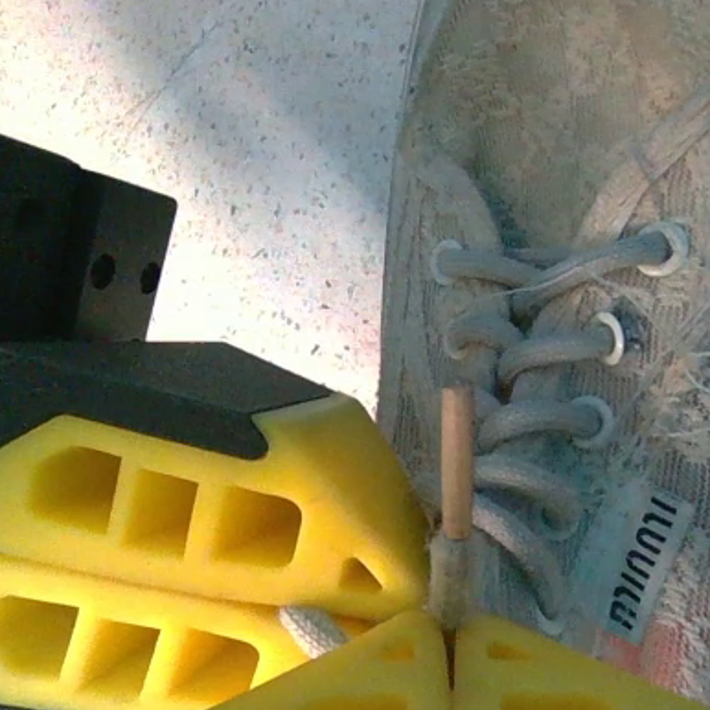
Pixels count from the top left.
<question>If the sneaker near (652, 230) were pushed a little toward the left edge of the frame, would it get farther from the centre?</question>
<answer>no</answer>
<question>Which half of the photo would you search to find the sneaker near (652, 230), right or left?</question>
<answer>right</answer>
